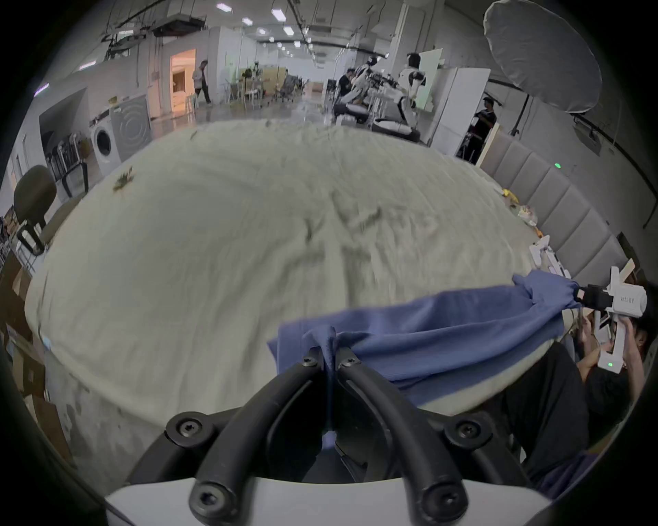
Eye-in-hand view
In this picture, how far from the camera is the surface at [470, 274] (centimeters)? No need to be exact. It's about 30 centimeters away.
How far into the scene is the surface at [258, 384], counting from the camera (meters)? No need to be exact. The depth is 0.15 meters.
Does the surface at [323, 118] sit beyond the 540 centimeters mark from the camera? No
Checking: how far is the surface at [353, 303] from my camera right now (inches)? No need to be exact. The surface at [353, 303] sits about 9 inches away.
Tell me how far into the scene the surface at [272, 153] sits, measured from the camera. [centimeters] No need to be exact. It's roughly 46 centimeters from the lens.
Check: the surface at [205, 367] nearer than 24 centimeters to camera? Yes
